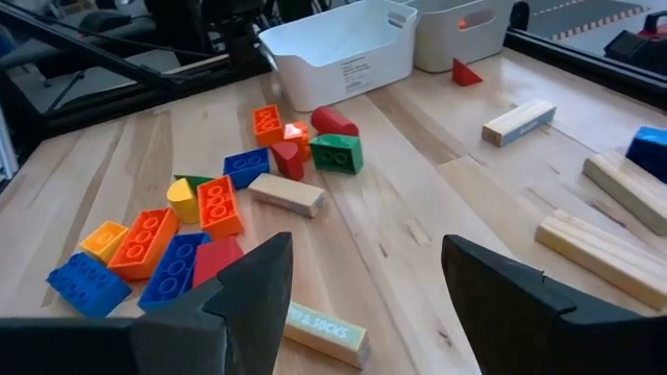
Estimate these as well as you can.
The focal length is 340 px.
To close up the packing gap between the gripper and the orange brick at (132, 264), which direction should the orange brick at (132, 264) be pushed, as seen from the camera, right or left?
right
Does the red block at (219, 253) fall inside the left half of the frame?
yes
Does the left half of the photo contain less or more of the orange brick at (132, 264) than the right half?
more
